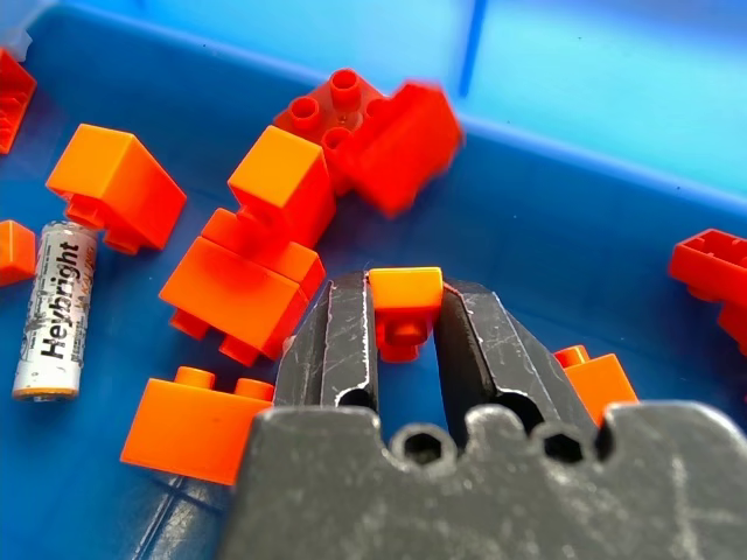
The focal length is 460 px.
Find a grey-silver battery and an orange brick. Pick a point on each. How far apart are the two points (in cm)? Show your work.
Grey-silver battery: pixel (50, 364), depth: about 10.9 cm
Orange brick: pixel (118, 191), depth: about 11.0 cm
Difference across the image: about 4.5 cm
Depth difference = 11.0 - 10.9 = 0.1 cm
Total distance = sqrt(difference across the image^2 + depth difference^2) = sqrt(4.5^2 + 0.1^2) = 4.5 cm
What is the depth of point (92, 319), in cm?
12.7
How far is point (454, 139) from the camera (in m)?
0.13
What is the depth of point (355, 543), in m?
0.04
